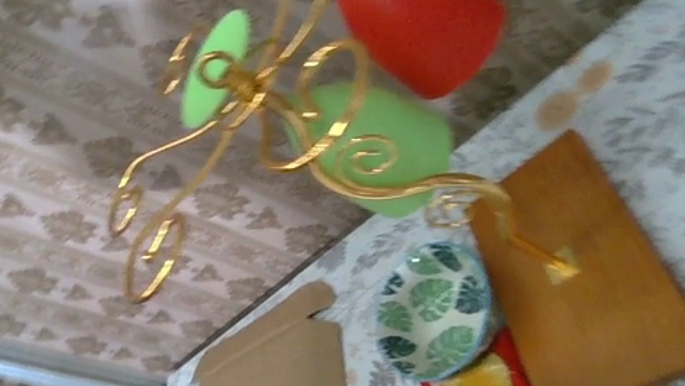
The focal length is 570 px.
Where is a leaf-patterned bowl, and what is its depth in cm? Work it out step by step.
Position in the image: (434, 307)
Opposite edges: (434, 243), (434, 380)
Size in the image = 380 − 243 = 137 px
True size ≈ 12.0 cm
Depth = focal length × true size / size in the image = 570 × 12.0 / 137 = 49.9 cm
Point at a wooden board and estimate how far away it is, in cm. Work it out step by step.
Position in the image: (602, 337)
Opposite edges: (513, 333), (649, 242)
Size in the image = √((649 − 513)² + (333 − 242)²) = 164 px
True size ≈ 11.9 cm
Depth = focal length × true size / size in the image = 570 × 11.9 / 164 = 41.4 cm
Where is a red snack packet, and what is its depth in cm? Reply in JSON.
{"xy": [492, 385], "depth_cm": 45.3}
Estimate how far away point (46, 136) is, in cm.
59.6
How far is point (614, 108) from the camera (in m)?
0.470
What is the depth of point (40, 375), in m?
0.951
